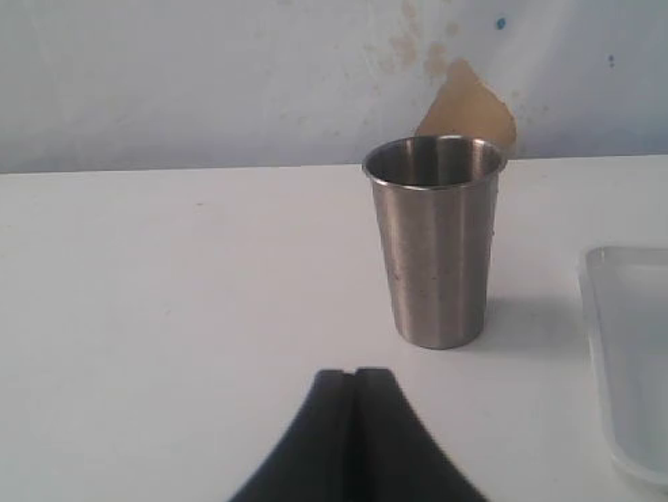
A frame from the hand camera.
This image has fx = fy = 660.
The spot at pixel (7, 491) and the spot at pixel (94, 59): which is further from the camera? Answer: the spot at pixel (94, 59)
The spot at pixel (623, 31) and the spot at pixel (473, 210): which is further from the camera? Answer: the spot at pixel (623, 31)
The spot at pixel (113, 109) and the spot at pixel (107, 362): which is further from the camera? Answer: the spot at pixel (113, 109)
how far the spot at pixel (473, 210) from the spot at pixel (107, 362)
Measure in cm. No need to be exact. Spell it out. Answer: twenty-six centimetres
